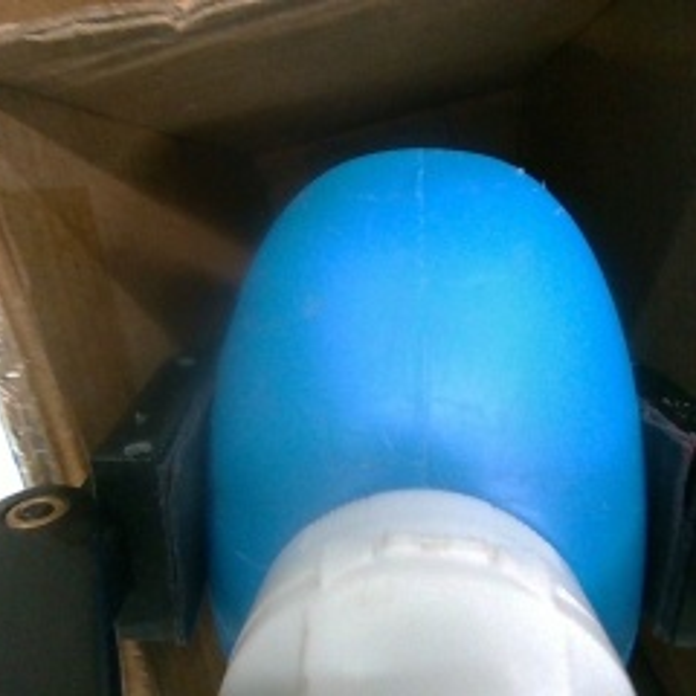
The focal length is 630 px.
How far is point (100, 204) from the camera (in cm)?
9.9
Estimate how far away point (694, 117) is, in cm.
9.4
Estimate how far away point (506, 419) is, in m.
0.071
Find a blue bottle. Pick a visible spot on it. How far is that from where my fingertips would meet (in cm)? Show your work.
Where the fingertips would meet: pixel (393, 391), depth ≈ 11.4 cm
Blue bottle: pixel (427, 361), depth ≈ 7.2 cm
Forward = object depth - fingertip depth = 7.2 - 11.4 = -4.2 cm
Right of the fingertips ≈ 0.0 cm
Down from the fingertips ≈ -0.6 cm
Straight-line distance = √(forward² + right² + down²) = √((-4.2)² + 0.0² + (-0.6)²) = 4.2 cm
